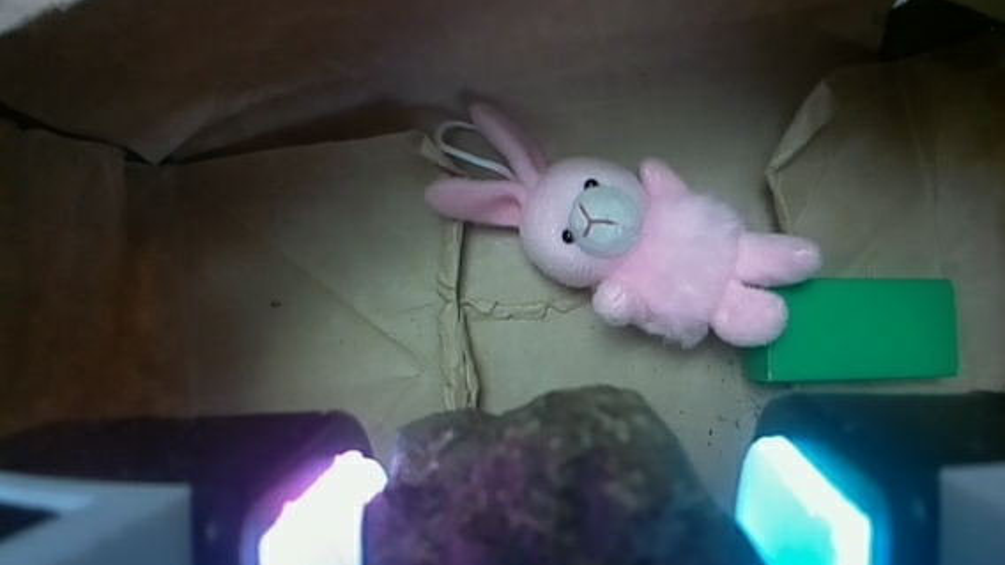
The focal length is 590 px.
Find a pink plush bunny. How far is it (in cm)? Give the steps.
Position in the image: (669, 259)
Edge pixels: (499, 170), (786, 322)
Span in the image = sqrt((786 - 499)^2 + (322 - 170)^2) = 325 px
Actual span: about 9.7 cm
Depth = focal length * actual span / span in the image = 590 * 9.7 / 325 = 17.6 cm
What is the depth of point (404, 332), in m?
0.19
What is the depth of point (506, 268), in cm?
19.1
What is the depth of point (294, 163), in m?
0.19
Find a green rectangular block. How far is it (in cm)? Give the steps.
Position in the image: (855, 330)
Edge pixels: (851, 280), (851, 379)
Span in the image = 379 - 280 = 99 px
Actual span: about 3.0 cm
Depth = focal length * actual span / span in the image = 590 * 3.0 / 99 = 17.9 cm
